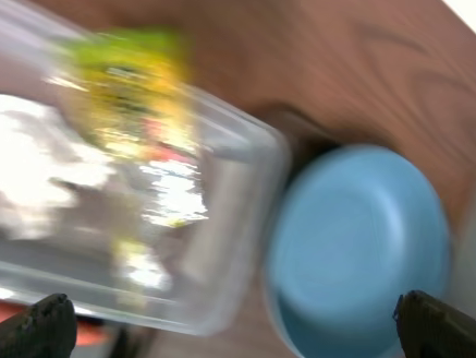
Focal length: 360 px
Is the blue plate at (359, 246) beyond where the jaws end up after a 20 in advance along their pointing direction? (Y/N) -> N
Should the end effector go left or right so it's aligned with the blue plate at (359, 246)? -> That's right.
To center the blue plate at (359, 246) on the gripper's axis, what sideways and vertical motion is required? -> Go 5.2 in to the right and 5.8 in down.
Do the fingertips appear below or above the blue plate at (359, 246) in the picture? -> In the picture, the fingertips are below the blue plate at (359, 246).
